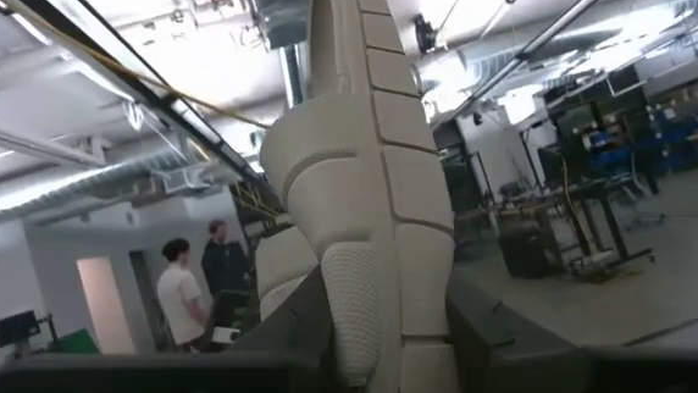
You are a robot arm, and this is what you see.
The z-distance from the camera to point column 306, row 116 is 0.098 metres.
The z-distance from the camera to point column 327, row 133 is 0.095 metres.
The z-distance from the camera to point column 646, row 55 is 4.973 metres.
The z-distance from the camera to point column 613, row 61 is 5.068 metres.
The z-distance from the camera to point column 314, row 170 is 0.091 metres.
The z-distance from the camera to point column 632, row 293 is 3.538 metres.
